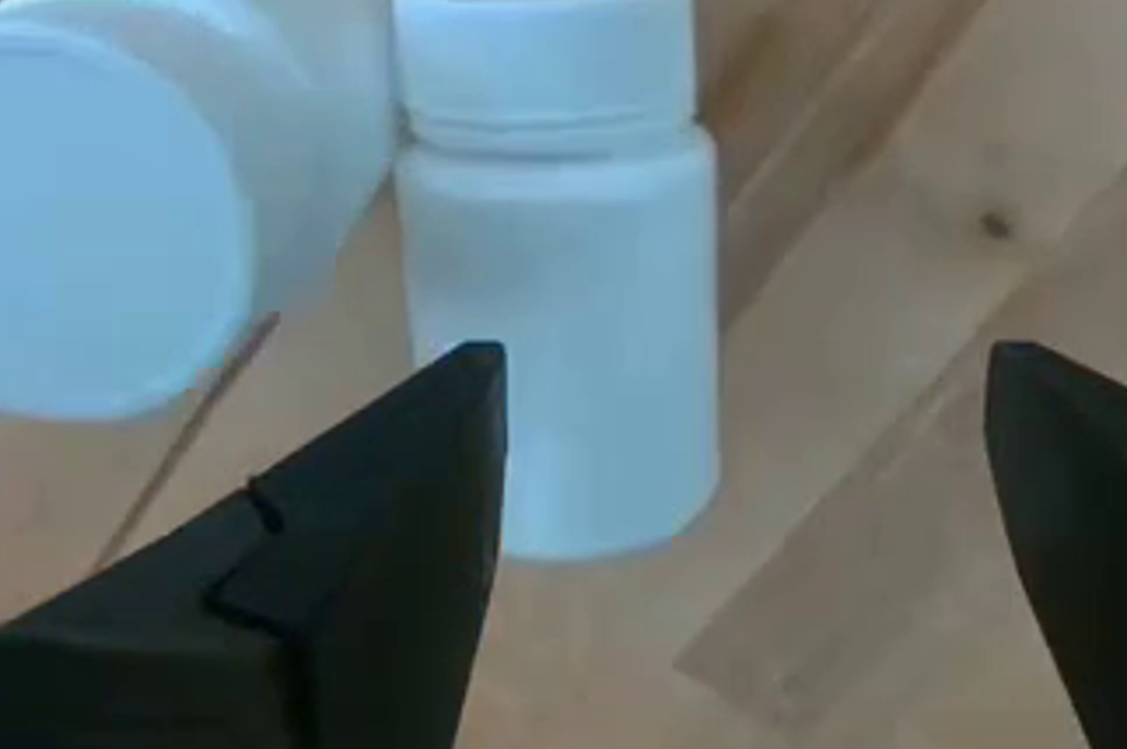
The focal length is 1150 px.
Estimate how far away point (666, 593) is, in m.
0.194
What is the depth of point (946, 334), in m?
0.178
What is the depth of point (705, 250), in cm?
14.5
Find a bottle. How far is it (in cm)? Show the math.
Position in the image: (551, 176)
Edges: (407, 266), (711, 253)
Apparent size = sqrt((711 - 407)^2 + (266 - 253)^2) = 304 px
Actual size: about 3.7 cm
Distance = focal length * actual size / apparent size = 1150 * 3.7 / 304 = 14.0 cm
